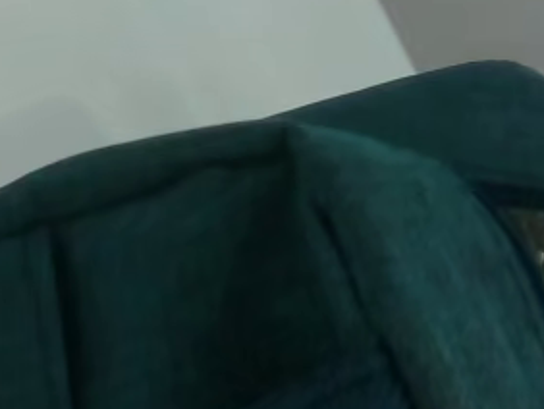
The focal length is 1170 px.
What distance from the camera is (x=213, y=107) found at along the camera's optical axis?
555 millimetres

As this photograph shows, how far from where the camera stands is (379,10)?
821mm

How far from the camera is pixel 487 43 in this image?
1.480 meters

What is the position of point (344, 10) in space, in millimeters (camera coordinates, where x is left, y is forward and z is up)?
(-46, 761, 125)

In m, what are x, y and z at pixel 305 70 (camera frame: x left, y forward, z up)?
(-0.019, 0.669, 0.076)

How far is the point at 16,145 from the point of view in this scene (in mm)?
417

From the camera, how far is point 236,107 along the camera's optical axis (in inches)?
22.71

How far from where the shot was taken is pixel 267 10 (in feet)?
2.155

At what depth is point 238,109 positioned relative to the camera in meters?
0.577

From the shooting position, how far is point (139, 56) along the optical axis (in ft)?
1.693

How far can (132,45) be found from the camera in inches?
20.27

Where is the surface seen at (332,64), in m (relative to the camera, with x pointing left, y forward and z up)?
(-0.036, 0.706, 0.084)
